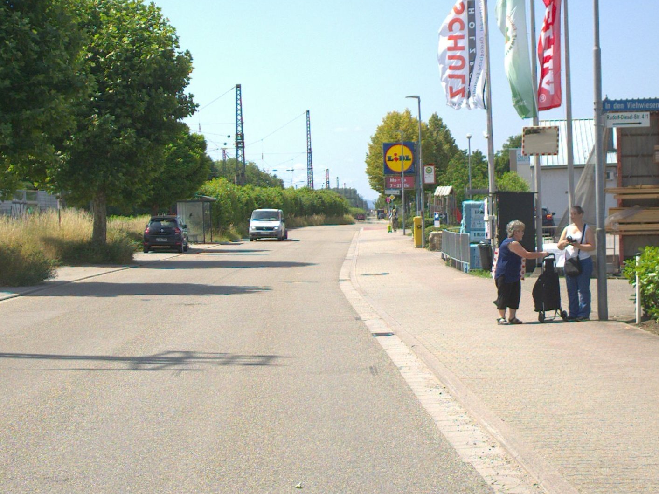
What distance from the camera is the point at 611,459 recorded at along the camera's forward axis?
984cm

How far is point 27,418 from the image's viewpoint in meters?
12.4

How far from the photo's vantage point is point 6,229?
4614 centimetres

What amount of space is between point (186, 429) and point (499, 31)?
2979 centimetres

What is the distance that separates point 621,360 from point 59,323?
9.88 meters

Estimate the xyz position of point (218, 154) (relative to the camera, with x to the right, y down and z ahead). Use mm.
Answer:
(-4935, -4103, 71354)

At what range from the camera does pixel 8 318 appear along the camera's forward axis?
25010 mm

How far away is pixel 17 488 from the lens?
29.9 ft

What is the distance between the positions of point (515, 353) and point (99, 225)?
44.3 m

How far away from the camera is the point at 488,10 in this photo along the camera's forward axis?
4033 centimetres

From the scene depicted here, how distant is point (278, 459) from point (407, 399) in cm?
365

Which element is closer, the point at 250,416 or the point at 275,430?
the point at 275,430

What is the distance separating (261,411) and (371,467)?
2990mm

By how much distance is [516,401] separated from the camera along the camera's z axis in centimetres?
1301

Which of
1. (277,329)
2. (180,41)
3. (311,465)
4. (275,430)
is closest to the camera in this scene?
(311,465)

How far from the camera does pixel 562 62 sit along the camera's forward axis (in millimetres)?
40031

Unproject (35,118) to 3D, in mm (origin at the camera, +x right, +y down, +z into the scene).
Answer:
(-6613, -2864, 35705)

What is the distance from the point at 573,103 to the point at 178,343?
21962 mm

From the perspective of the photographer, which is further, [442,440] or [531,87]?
[531,87]

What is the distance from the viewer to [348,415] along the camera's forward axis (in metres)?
12.7

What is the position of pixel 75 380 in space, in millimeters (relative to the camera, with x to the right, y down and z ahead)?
(-2455, 1283, 15383)

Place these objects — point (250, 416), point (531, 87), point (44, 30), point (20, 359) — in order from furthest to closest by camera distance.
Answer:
point (531, 87) > point (44, 30) > point (20, 359) > point (250, 416)

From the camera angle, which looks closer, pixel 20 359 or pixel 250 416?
pixel 250 416
